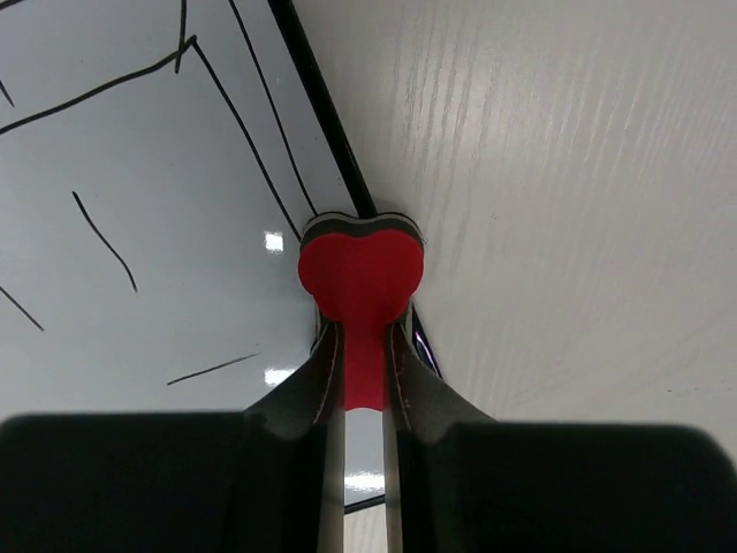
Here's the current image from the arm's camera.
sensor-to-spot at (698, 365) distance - 7.6 inches
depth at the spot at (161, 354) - 6.6 inches
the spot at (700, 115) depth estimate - 5.5 inches
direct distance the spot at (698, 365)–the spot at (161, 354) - 8.7 inches
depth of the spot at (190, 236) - 5.7 inches
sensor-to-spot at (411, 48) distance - 4.9 inches
